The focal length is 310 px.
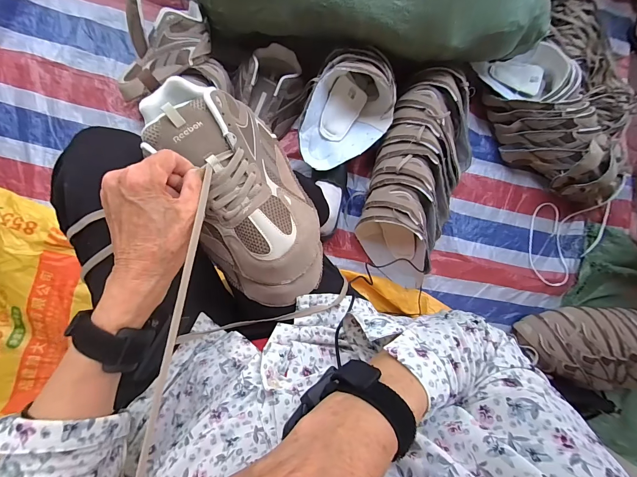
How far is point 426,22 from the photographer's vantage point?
1.931 ft

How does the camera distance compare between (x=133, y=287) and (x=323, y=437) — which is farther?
(x=133, y=287)

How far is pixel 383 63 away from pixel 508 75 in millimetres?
425

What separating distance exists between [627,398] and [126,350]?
1.273 m

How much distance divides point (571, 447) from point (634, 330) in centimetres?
88.2

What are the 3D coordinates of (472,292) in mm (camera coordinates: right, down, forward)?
(448, 157, 889)

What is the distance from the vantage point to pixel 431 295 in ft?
2.774

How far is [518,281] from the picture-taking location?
0.886m

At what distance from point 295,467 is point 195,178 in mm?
246

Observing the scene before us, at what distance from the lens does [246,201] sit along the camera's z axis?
1.091ft

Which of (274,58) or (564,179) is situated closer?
(274,58)

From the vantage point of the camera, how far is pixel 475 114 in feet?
2.787

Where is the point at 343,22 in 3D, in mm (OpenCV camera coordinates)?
(48, -418, 592)

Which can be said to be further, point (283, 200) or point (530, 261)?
point (530, 261)

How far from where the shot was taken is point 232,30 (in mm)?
628

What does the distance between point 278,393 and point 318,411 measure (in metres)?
0.081

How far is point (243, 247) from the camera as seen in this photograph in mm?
336

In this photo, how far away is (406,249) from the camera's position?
0.803m

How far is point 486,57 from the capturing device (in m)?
0.696

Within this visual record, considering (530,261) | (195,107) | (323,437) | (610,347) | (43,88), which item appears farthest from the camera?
(530,261)

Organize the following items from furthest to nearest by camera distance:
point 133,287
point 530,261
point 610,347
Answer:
point 530,261
point 610,347
point 133,287

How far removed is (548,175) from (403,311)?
21.39 inches

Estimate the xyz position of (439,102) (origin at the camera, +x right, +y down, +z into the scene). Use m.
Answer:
(0.273, -0.308, 0.692)
